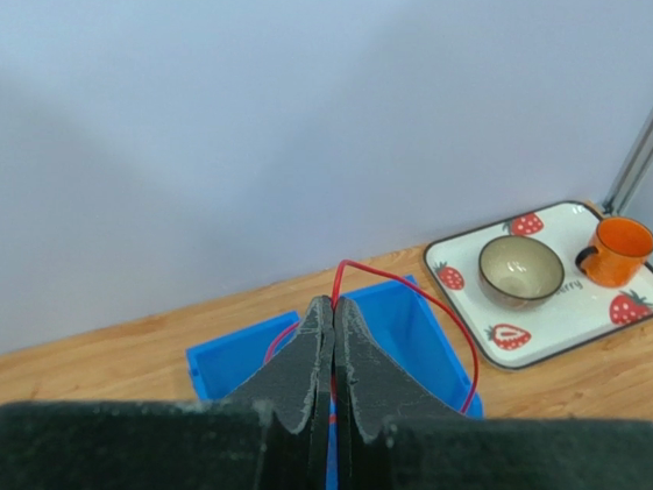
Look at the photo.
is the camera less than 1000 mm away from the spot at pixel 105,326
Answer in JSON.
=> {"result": true}
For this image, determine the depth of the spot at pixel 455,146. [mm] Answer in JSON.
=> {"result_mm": 747}
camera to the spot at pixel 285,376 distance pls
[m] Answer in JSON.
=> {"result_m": 0.088}
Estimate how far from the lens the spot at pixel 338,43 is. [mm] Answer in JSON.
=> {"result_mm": 575}
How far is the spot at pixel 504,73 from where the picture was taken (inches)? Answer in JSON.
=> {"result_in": 26.6}
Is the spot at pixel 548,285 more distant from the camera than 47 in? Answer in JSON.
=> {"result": false}
